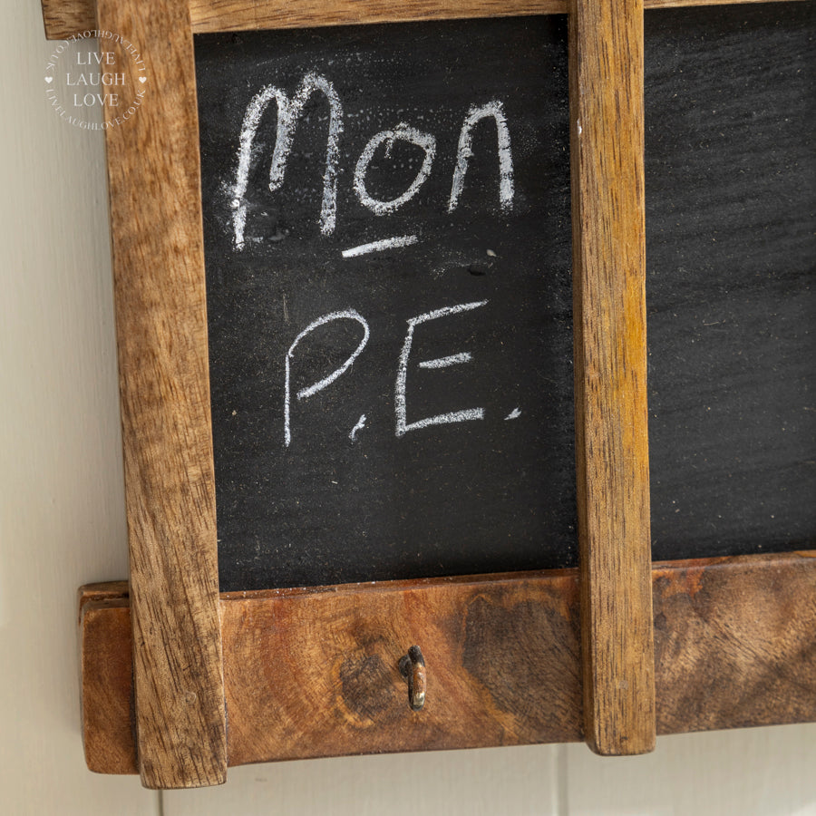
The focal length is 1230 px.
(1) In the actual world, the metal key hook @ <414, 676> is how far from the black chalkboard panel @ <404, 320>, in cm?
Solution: Roughly 9.3 centimetres.
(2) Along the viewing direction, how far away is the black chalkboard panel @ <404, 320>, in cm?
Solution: Roughly 32.9 centimetres.
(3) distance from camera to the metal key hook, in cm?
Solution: Roughly 31.8 centimetres.
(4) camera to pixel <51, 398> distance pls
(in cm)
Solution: Roughly 34.4 centimetres.
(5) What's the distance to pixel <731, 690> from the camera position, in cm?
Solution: Roughly 33.4 centimetres.
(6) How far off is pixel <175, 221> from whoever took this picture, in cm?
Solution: Roughly 30.9 centimetres.
